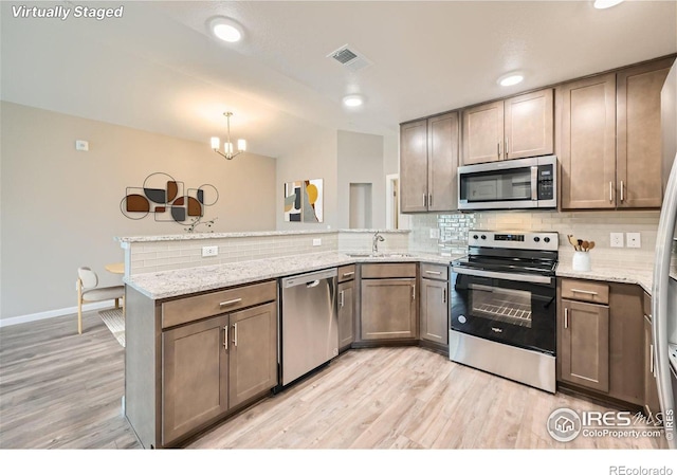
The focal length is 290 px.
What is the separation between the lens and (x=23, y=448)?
1.59 m

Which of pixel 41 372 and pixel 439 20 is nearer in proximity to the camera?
pixel 439 20

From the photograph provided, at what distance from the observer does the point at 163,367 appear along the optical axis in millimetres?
1459

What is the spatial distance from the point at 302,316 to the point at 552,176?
2.24 metres

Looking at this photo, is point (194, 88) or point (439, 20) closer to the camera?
point (439, 20)

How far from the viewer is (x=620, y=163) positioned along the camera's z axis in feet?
6.75

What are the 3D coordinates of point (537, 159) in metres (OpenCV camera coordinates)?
(1.61, -0.63, 2.31)

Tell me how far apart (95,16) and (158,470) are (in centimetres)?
334

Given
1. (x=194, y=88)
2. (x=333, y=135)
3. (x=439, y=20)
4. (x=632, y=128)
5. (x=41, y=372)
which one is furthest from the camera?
(x=333, y=135)

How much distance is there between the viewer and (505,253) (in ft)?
8.71

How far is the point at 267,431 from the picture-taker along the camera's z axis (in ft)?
5.63

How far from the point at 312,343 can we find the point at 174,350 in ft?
3.50

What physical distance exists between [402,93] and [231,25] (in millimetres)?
1460

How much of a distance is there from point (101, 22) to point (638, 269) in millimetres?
4870

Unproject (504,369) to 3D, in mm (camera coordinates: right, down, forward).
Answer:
(1320, 1055, 2281)

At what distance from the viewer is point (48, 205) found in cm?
387

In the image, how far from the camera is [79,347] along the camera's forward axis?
2.93 m

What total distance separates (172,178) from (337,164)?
3.08m

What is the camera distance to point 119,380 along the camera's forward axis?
232 centimetres

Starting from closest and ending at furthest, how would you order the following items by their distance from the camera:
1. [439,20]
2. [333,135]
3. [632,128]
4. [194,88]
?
1. [439,20]
2. [632,128]
3. [194,88]
4. [333,135]

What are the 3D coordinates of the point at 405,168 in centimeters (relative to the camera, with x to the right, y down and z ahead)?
(74, -76, 315)

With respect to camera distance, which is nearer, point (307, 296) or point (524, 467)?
point (524, 467)

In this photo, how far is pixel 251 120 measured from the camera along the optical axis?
5.01 metres
